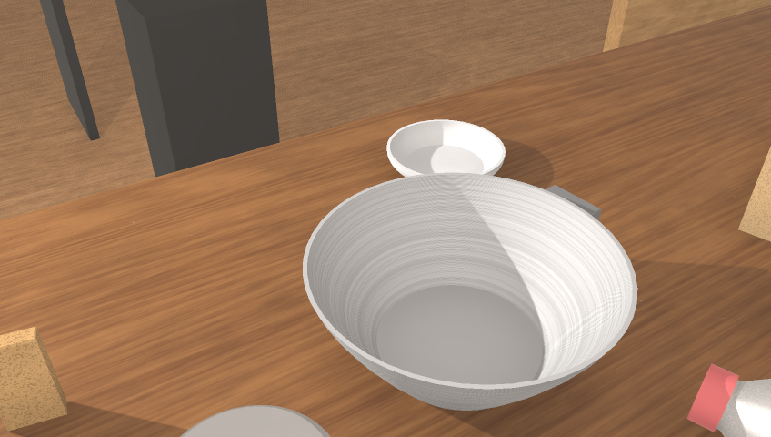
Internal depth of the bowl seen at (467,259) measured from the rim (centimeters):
6.1
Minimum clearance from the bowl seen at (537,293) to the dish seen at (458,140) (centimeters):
8.0
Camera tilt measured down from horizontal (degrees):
36
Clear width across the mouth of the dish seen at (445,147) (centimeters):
9.2
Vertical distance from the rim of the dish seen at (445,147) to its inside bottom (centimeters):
1.6
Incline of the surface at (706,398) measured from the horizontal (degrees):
52
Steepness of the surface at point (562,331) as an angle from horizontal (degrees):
55
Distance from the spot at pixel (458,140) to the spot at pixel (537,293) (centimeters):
21.2
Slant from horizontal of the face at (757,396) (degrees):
36
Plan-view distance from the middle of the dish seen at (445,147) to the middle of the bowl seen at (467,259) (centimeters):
20.2
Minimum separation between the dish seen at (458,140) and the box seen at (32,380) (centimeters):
28.1
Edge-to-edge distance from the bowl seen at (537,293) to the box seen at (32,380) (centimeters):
13.0
